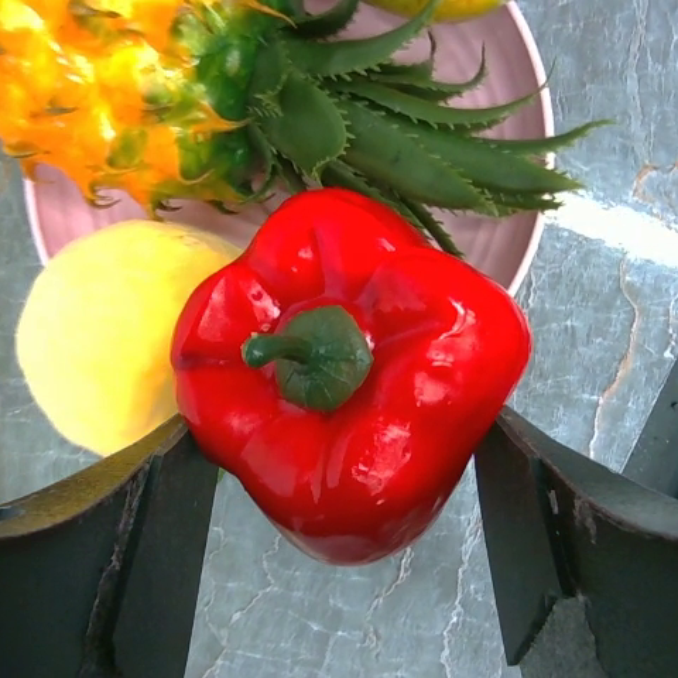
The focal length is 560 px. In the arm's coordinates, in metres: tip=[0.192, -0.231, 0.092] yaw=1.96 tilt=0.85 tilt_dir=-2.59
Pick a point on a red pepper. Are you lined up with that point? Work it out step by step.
Red pepper: pixel (349, 359)
Spot straight below the gripper: (349, 410)
Error right in the picture ≈ 0.008 m
Error up in the picture ≈ 0.016 m
Picture right, in the arm's axes = (cos(yaw), sin(yaw)) = (cos(1.96), sin(1.96)) = (-0.379, 0.925)
Picture up, in the arm's axes = (-sin(yaw), cos(yaw)) = (-0.925, -0.379)
Move = error right × picture right + error up × picture up = 0.008 × (-0.379, 0.925) + 0.016 × (-0.925, -0.379) = (-0.018, 0.001) m
New position = tip + move = (0.192, -0.231) + (-0.018, 0.001) = (0.174, -0.230) m
Distance to move = √((-0.018)² + 0.001²) = 0.018 m
Lined up (within 0.02 m)? 0.018 < 0.02, so yes
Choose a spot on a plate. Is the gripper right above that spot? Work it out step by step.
Plate: pixel (499, 246)
Spot straight below the gripper: (349, 410)
Error right in the picture ≈ 0.044 m
Error up in the picture ≈ 0.051 m
Picture right, in the arm's axes = (cos(yaw), sin(yaw)) = (cos(1.96), sin(1.96)) = (-0.379, 0.925)
Picture up, in the arm's axes = (-sin(yaw), cos(yaw)) = (-0.925, -0.379)
Move = error right × picture right + error up × picture up = 0.044 × (-0.379, 0.925) + 0.051 × (-0.925, -0.379) = (-0.064, 0.021) m
New position = tip + move = (0.192, -0.231) + (-0.064, 0.021) = (0.128, -0.210) m
Distance to move = √((-0.064)² + 0.021²) = 0.067 m
Lined up (within 0.02 m)? 0.067 ≥ 0.02, so no
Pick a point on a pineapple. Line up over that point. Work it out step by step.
Pineapple: pixel (216, 102)
Spot straight below the gripper: (349, 410)
Error right in the picture ≈ -0.038 m
Error up in the picture ≈ 0.085 m
Picture right, in the arm's axes = (cos(yaw), sin(yaw)) = (cos(1.96), sin(1.96)) = (-0.379, 0.925)
Picture up, in the arm's axes = (-sin(yaw), cos(yaw)) = (-0.925, -0.379)
Move = error right × picture right + error up × picture up = -0.038 × (-0.379, 0.925) + 0.085 × (-0.925, -0.379) = (-0.064, -0.067) m
New position = tip + move = (0.192, -0.231) + (-0.064, -0.067) = (0.128, -0.298) m
Distance to move = √((-0.064)² + (-0.067)²) = 0.093 m
Lined up before moving (within 0.02 m)? 0.093 ≥ 0.02, so no
